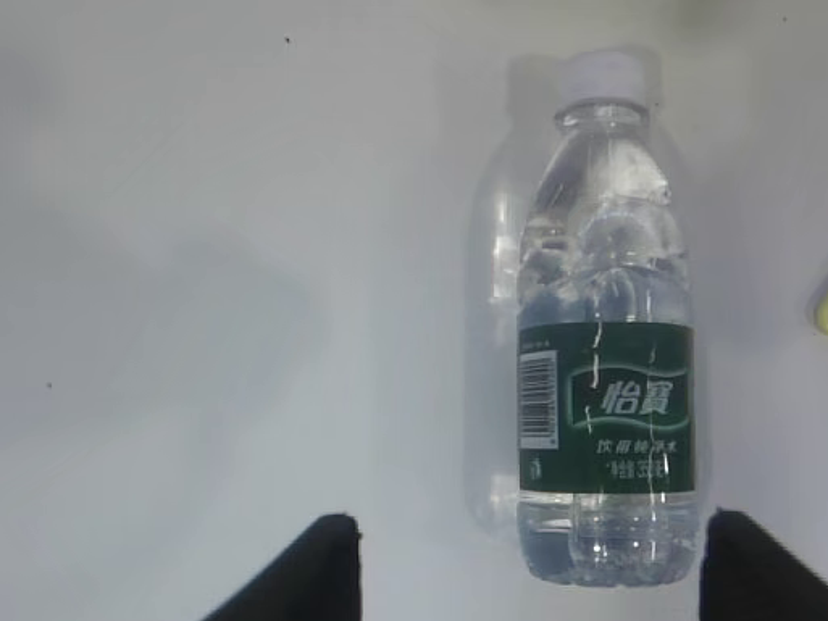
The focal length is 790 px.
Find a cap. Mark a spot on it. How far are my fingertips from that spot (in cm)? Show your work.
Where the fingertips would meet: pixel (532, 570), depth ≈ 12.0 cm
Cap: pixel (598, 73), depth ≈ 27.1 cm
Ahead = object depth - fingertip depth = 27.1 - 12.0 = 15.1 cm
Right of the fingertips ≈ 2.5 cm
Down from the fingertips ≈ -13.0 cm
Straight-line distance = √(ahead² + right² + down²) = √(15.1² + 2.5² + (-13.0)²) = 20.1 cm
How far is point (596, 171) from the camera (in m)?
0.264
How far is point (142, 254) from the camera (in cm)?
29.8
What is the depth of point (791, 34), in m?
0.319
